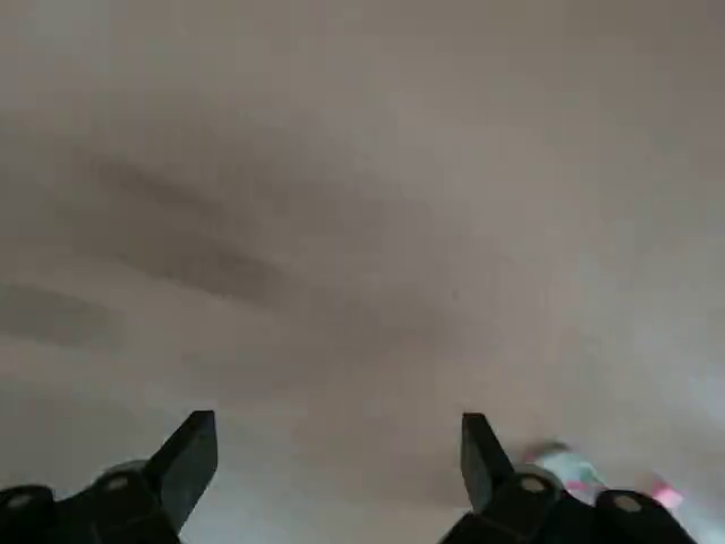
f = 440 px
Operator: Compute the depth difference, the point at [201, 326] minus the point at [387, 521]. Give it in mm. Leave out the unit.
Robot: -116
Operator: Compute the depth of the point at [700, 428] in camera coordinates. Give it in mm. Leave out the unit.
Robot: 447
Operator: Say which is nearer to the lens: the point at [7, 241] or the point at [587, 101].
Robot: point at [7, 241]
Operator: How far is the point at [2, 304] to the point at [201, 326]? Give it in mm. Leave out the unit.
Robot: 72
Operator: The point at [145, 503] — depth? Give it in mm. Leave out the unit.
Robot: 90
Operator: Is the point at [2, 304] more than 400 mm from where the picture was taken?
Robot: No
